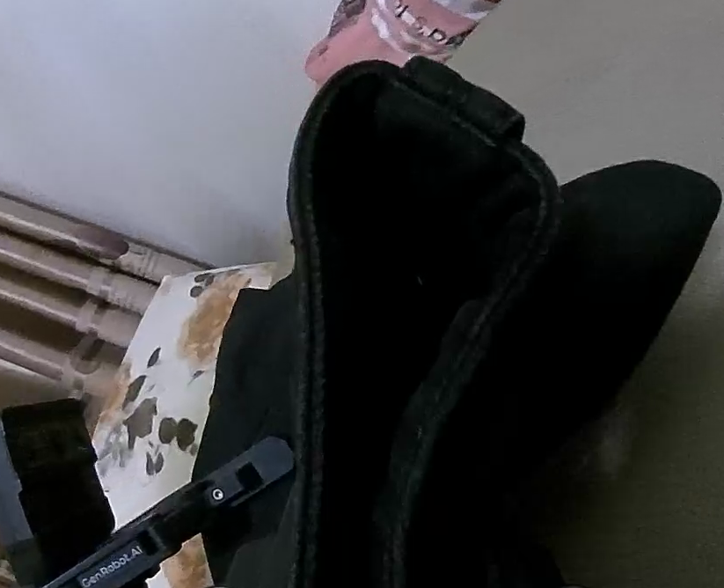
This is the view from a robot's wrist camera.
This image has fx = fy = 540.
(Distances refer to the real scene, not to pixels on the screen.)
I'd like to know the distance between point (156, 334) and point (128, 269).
Approx. 12.7 inches.
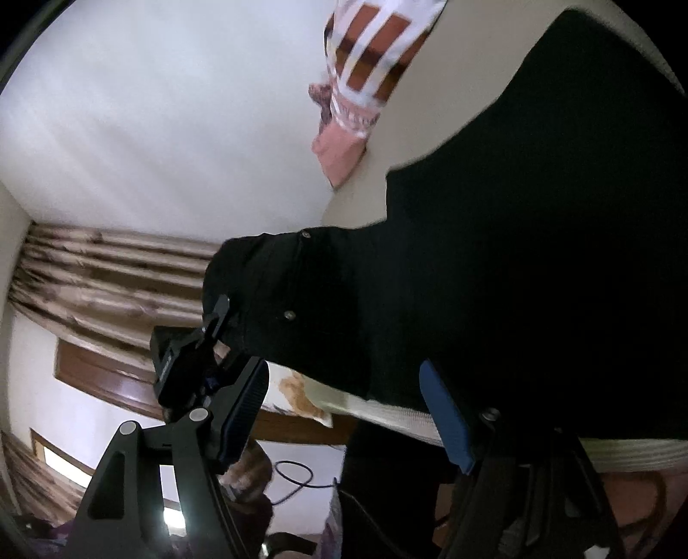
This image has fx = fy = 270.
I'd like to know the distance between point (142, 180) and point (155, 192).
Approx. 3.6 inches.
